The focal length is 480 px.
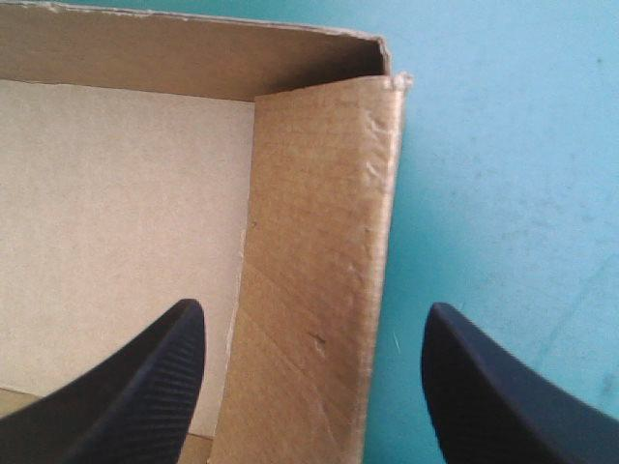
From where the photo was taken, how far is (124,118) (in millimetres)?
243

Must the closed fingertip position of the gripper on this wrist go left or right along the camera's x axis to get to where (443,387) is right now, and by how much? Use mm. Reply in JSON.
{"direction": "right", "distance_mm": 28}

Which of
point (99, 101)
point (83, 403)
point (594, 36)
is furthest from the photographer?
point (99, 101)

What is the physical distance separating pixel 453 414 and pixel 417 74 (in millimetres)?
165

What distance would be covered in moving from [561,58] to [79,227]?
0.808 ft

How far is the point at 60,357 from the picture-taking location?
25.7 cm

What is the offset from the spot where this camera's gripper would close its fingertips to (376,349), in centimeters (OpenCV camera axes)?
(3.3, 3.7, 11.6)

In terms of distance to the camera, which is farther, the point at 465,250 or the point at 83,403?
the point at 465,250

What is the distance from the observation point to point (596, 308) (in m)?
0.216

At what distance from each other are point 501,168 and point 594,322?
3.15 inches

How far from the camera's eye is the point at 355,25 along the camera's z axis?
0.750 feet

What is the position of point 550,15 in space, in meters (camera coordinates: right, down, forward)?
(0.107, -0.085, 0.212)

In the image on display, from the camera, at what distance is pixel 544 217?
0.218 metres

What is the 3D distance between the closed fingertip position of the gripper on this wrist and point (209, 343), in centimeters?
13.8

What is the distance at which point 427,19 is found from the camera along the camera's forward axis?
223 mm

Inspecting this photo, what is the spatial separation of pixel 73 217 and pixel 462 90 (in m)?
0.205

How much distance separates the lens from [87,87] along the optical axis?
0.243 metres

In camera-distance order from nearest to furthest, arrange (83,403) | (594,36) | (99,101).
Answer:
(83,403) < (594,36) < (99,101)

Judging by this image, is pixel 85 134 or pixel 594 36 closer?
pixel 594 36

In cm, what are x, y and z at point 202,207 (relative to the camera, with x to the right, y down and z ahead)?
(-5.3, -0.1, 24.0)

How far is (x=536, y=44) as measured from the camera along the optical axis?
21.4cm

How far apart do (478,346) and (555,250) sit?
0.477 ft

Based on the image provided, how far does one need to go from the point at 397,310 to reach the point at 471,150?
3.31 inches

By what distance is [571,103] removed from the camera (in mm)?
213

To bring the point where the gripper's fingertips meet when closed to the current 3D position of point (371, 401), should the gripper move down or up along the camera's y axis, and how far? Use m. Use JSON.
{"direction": "down", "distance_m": 0.063}

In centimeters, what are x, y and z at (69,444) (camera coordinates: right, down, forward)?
(-3.1, 3.0, 6.2)
